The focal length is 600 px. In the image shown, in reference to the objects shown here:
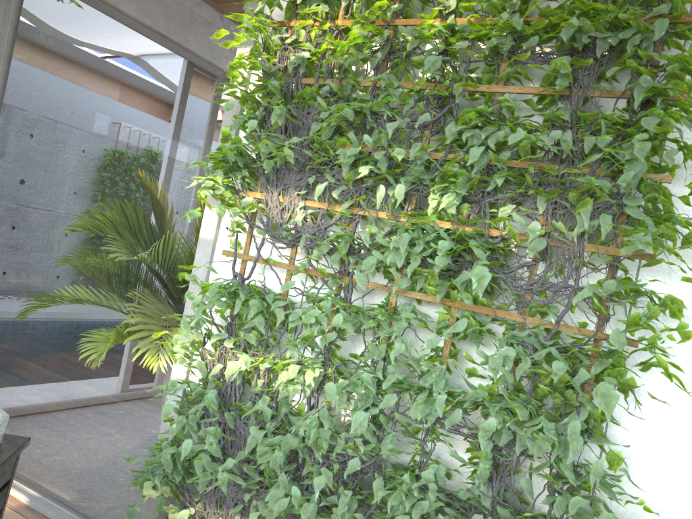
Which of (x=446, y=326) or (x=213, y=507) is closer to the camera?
(x=446, y=326)

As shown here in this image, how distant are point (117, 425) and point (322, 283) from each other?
3.86 feet

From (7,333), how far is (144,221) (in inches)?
40.5

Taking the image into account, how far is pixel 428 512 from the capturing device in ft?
5.85

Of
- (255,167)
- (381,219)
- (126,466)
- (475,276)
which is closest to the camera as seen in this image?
(475,276)

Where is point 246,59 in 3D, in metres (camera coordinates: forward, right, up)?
(2.20, -0.36, 0.73)

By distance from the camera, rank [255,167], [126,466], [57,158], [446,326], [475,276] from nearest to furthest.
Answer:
[475,276] → [446,326] → [255,167] → [126,466] → [57,158]

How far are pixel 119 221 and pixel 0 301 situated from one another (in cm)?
90

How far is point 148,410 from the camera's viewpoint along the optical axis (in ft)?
8.21

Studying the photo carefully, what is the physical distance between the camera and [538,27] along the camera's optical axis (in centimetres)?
168

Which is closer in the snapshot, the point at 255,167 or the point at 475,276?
the point at 475,276

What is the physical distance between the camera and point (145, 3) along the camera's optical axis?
2.75 meters

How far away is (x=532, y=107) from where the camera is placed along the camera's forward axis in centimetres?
172

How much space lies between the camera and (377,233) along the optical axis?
180cm

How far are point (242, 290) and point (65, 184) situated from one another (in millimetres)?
1383

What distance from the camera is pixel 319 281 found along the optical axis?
215cm

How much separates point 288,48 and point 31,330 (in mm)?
1878

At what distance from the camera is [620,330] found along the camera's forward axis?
1528 millimetres

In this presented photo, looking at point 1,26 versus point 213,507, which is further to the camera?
point 1,26

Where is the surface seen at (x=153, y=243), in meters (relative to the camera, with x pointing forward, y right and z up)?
(2.58, -0.83, 0.07)

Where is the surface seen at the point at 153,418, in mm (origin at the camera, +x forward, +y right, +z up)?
(2486, -798, -660)

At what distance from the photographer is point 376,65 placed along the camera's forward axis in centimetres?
195

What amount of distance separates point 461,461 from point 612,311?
1.97 feet
